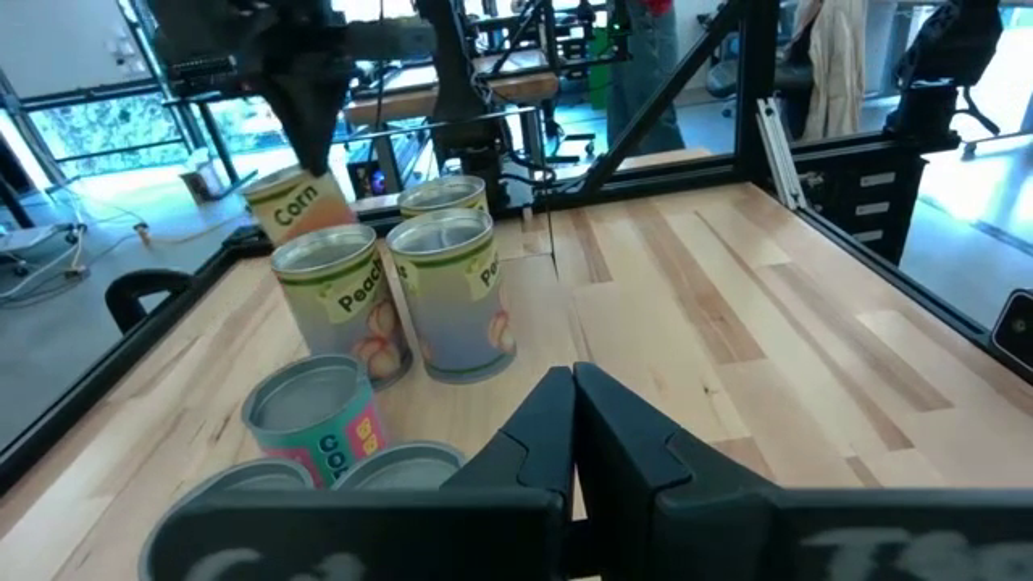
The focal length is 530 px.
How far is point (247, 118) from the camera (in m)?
3.945
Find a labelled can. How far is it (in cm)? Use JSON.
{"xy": [328, 265], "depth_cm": 31.0}
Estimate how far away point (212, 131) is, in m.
3.842
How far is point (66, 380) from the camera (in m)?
2.001
